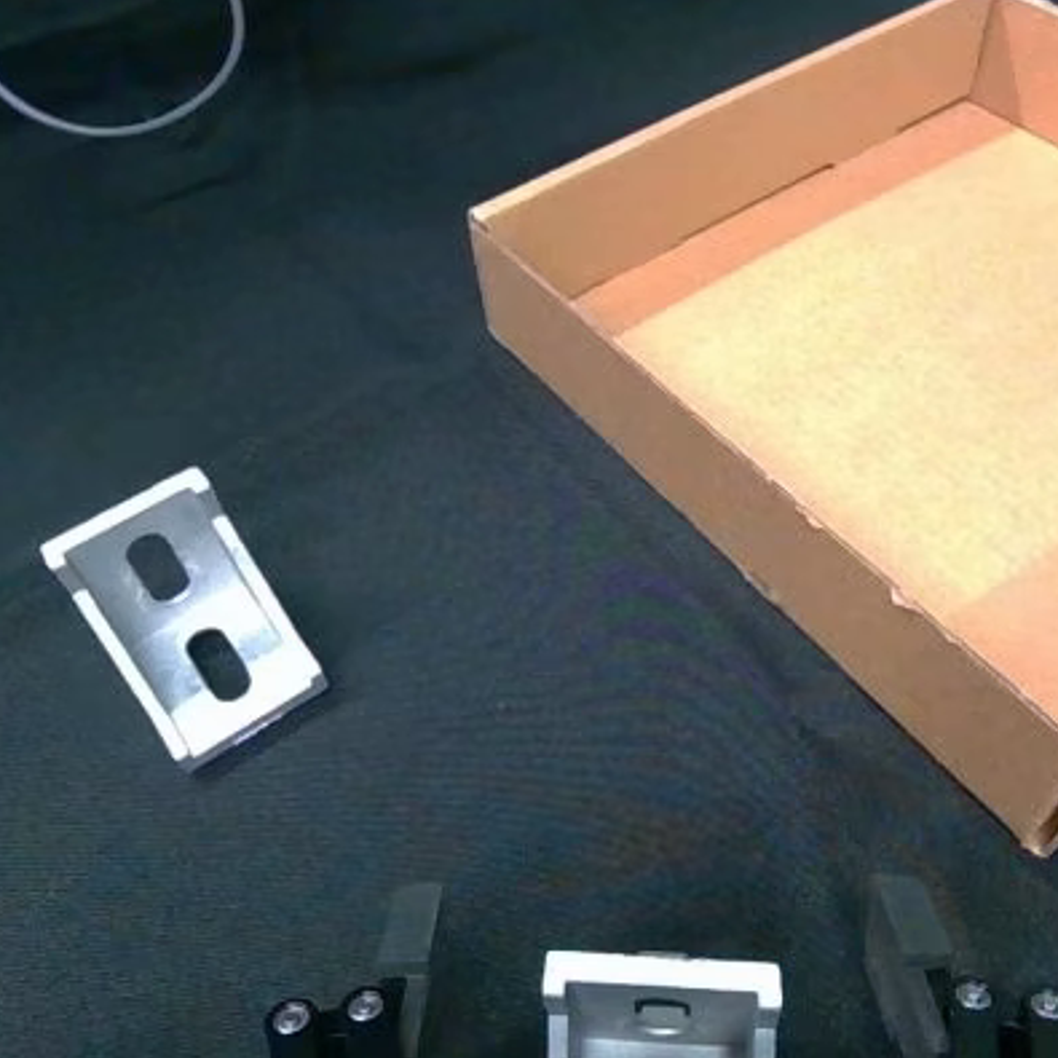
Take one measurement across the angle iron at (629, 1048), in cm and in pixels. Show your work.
Physical size ~ 3.7 cm
Edges: (547, 1048), (775, 1048)
Size in pixels = 775 - 547 = 228 px
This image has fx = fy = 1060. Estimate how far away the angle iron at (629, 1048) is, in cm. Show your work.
Depth = focal length * physical size / size in pixels = 1060 * 3.7 / 228 = 17.2 cm
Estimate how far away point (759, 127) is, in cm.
31.5
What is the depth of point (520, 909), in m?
0.20
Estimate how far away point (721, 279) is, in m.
0.31
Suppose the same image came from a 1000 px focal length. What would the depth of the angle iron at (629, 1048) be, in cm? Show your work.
Depth = focal length * physical size / size in pixels = 1000 * 3.7 / 228 = 16.2 cm
